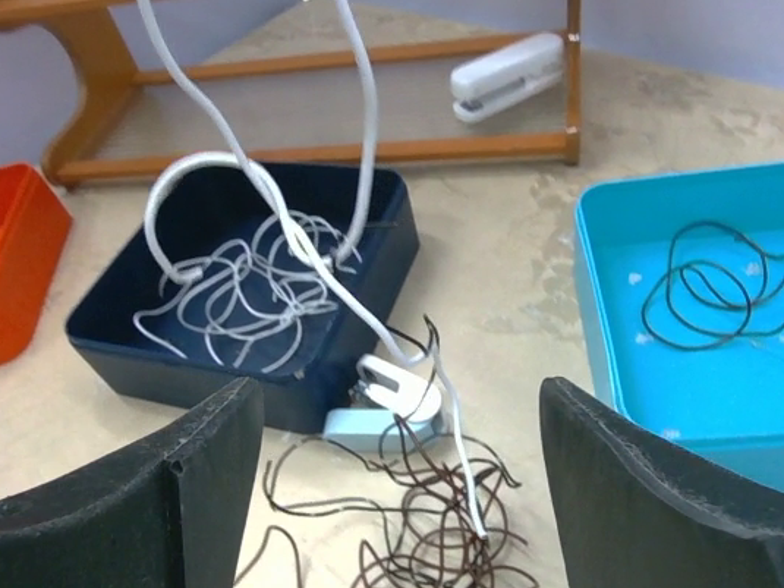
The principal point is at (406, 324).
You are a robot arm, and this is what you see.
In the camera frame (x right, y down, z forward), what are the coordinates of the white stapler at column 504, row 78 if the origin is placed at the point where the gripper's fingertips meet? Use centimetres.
(8.1, -21.4, 36.4)
